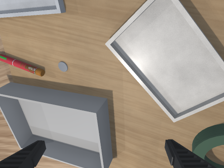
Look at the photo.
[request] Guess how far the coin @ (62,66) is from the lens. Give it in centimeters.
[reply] 29.7
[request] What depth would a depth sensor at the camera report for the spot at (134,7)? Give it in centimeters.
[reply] 21.0
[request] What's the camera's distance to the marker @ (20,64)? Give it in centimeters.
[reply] 32.1
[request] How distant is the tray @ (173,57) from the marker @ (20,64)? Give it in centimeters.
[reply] 27.2
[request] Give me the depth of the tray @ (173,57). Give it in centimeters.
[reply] 21.6
